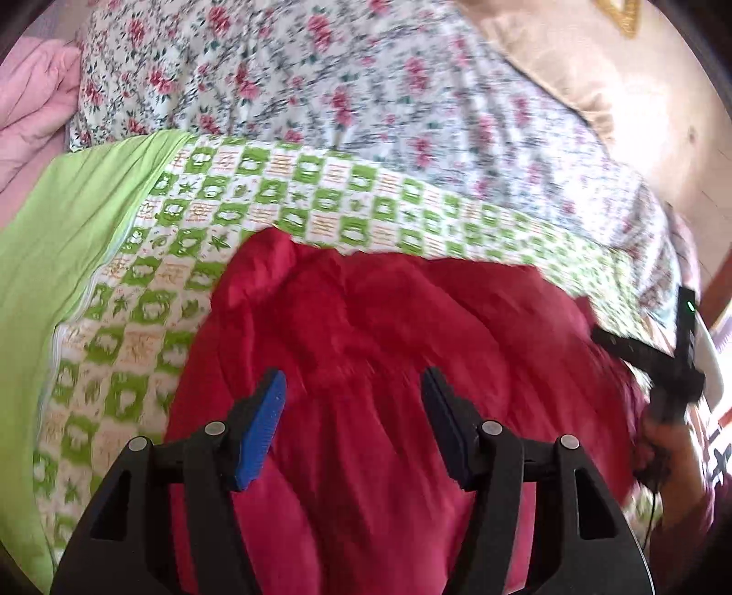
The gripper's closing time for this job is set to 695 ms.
i need the depth for the crumpled red fabric garment at (389, 348)
(Unit: inches) -> 6.3 inches
Can you tell how far the point at (276, 242) is from the camera? (Unit: inches) -> 7.7 inches
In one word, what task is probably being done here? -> Folding
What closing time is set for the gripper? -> 695 ms
Distance, the crumpled red fabric garment at (389, 348) to the point at (295, 397)? (Unit: inches) -> 2.4 inches
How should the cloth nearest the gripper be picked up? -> Pinch an edge and lift gently.
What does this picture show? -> A gripper camera looks down at a piece of red fabric spread on a green and white patterned cloth, with floral bedding behind it and a hand holding another black device at the right.
